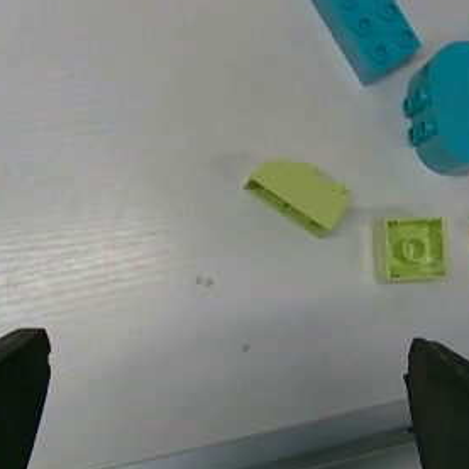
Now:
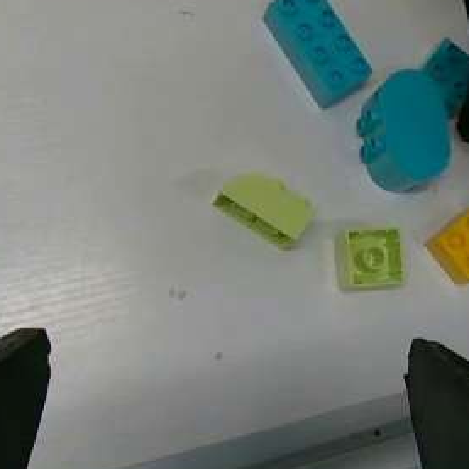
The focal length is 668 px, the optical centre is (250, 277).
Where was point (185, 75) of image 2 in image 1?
[217, 48]
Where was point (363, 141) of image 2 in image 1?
[411, 122]
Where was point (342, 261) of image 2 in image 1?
[380, 252]
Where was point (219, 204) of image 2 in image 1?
[250, 188]
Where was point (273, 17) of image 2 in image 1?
out of view
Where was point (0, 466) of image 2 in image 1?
on the gripper
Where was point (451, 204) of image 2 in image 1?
out of view
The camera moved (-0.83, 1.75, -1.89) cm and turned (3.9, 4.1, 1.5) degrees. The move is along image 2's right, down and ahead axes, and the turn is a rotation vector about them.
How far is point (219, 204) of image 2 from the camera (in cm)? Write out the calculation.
In image 1: (250, 188)
Lens distortion: small
With the camera's turn undone = (250, 188) rotated by (-3.9, -4.1, -1.5) degrees = (201, 234)
Disparity in y = 234 - 204 = 30 px
Pixels from centre = 234 - 277 = -43 px
Depth = (focal length * move down - pixels from centre * move ahead) / disparity = (668 * 1.75 - (-43) * (-1.89)) / 30 = (1169 - 81.27) / 30 = 1087.73 / 30 = 36.3 cm
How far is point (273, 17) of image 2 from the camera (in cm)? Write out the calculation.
In image 1: out of view, so can't triangulate
Depth by eye ~ 37.3 cm
